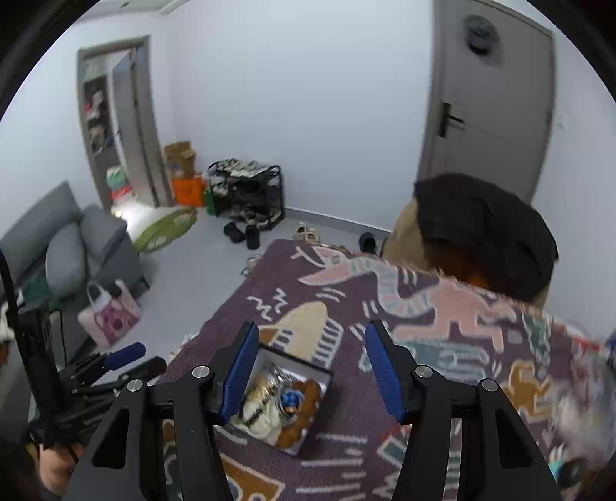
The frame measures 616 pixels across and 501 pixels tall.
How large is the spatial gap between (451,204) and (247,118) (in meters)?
1.708

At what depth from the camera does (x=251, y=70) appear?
1291 millimetres

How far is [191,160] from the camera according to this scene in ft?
6.531

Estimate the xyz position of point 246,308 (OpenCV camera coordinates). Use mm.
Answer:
(-114, 75, 396)

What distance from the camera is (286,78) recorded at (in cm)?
127.5

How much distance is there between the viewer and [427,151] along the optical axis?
4.155ft

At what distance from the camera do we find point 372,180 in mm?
1568

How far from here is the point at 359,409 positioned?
0.892 feet

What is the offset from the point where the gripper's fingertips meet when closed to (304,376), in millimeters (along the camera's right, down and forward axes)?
(-11, 112, 164)

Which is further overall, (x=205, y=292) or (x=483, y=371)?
(x=205, y=292)

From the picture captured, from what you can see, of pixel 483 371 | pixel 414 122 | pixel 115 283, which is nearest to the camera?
pixel 483 371

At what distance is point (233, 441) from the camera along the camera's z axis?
231mm

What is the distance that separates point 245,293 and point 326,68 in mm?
1543

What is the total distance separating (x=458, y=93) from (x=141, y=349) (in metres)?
1.719

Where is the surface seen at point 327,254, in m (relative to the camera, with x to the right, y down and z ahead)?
(0.033, -0.022, 0.487)

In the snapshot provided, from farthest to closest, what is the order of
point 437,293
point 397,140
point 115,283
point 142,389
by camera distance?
point 397,140
point 115,283
point 437,293
point 142,389

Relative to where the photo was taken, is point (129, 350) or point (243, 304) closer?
point (129, 350)

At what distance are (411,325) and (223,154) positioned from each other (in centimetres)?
211.5

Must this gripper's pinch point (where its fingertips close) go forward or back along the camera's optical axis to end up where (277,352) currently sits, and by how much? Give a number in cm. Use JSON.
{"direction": "forward", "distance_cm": 16.1}

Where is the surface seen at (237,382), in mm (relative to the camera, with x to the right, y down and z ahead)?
(-28, 44, 79)

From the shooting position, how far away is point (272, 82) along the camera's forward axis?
1.324 meters

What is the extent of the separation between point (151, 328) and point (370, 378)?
1.374 m

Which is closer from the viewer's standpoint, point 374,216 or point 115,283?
point 115,283

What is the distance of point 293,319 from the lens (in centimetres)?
38.7

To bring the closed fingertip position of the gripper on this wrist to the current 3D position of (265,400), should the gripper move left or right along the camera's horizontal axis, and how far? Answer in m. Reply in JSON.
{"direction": "left", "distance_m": 0.057}

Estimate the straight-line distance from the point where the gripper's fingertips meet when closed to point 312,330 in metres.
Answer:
0.251

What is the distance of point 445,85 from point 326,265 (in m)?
1.395
